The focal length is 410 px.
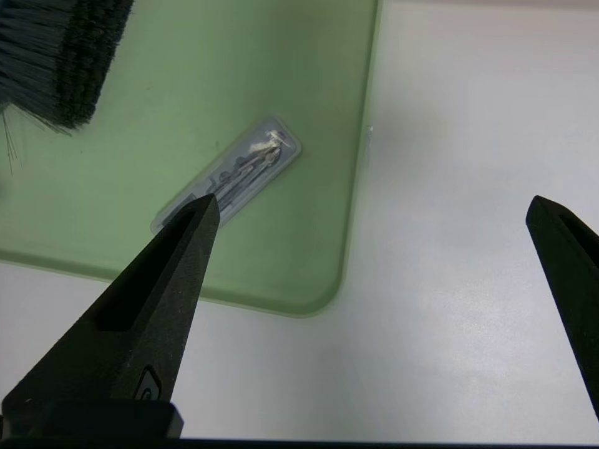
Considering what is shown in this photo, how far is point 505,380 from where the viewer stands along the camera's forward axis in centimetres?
26.7

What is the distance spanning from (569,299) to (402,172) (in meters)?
0.19

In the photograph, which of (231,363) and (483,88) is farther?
(231,363)

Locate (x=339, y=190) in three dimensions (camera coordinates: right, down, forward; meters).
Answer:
(0.029, -0.024, 0.285)

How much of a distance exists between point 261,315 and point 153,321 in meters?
0.23

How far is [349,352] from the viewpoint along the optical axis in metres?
0.29

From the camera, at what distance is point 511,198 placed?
0.848ft

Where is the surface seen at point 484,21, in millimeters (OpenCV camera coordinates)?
(122, -134, 256)

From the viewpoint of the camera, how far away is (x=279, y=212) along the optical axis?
0.30 m

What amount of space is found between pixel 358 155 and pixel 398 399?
0.583 ft

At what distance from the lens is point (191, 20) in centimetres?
30.3

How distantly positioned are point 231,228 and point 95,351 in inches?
9.33

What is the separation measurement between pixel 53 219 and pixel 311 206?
0.21m

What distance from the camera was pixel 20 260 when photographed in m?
0.36

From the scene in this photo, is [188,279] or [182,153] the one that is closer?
[188,279]

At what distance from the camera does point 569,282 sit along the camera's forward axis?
0.09 m

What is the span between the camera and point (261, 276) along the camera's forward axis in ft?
1.00

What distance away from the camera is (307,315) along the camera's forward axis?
0.30 m

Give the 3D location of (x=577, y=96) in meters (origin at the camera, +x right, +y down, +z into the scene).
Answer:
(0.179, -0.082, 0.245)

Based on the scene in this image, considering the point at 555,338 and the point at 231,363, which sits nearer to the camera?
the point at 555,338

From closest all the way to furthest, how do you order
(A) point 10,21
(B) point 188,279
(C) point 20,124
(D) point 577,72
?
(B) point 188,279 < (D) point 577,72 < (A) point 10,21 < (C) point 20,124

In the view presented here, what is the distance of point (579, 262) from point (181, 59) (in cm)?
29.7

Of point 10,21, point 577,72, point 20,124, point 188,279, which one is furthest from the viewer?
point 20,124
